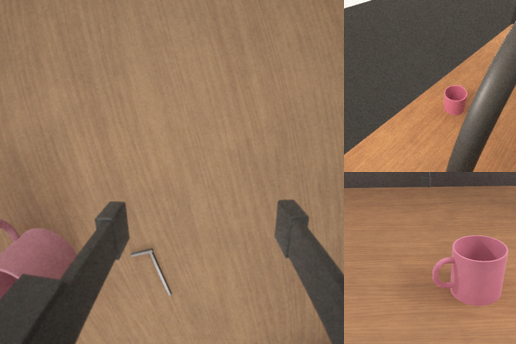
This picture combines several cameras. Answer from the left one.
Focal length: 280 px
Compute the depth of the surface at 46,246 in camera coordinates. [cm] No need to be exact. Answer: 26 centimeters from the camera.
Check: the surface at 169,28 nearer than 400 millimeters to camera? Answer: Yes
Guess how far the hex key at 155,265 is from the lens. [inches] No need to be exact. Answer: Roughly 11 inches.
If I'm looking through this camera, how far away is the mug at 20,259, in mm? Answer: Around 229 millimeters.
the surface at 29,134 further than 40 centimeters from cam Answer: No
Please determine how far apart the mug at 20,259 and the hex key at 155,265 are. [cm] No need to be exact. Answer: roughly 14 centimeters
